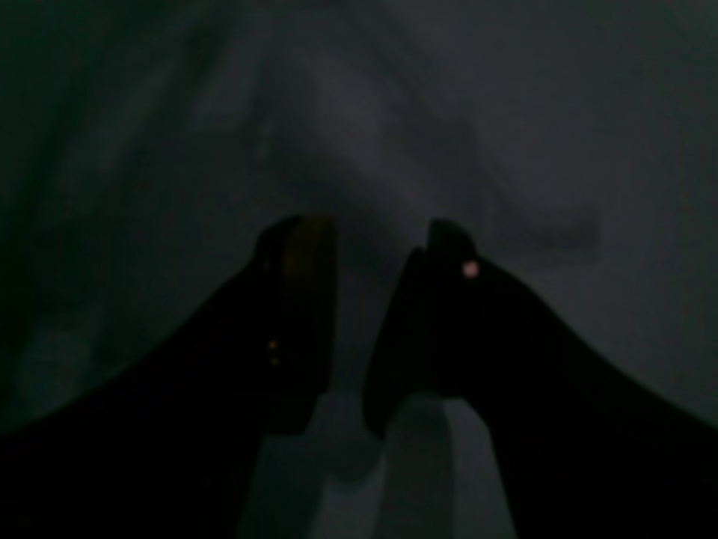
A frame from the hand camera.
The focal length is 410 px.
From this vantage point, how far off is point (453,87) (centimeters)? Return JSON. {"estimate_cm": 12.5}
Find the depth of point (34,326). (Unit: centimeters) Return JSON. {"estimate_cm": 12.0}
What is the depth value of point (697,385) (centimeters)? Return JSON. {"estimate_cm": 12.8}
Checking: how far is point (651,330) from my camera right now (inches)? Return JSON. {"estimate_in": 5.0}
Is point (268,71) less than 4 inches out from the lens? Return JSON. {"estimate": false}
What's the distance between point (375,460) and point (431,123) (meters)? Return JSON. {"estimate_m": 0.102}
